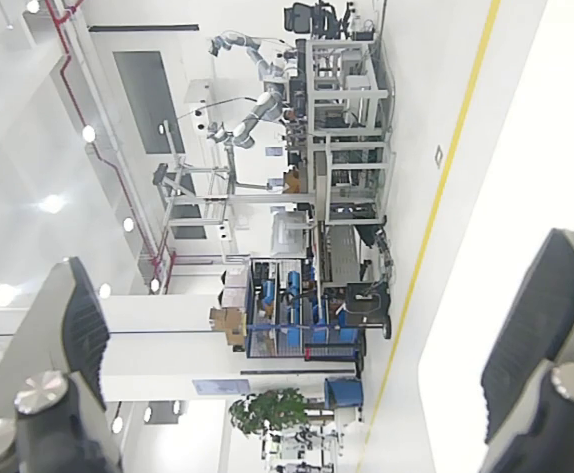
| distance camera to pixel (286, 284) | 5.7 meters. |
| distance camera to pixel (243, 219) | 5.9 meters. |
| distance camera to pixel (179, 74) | 6.0 meters. |
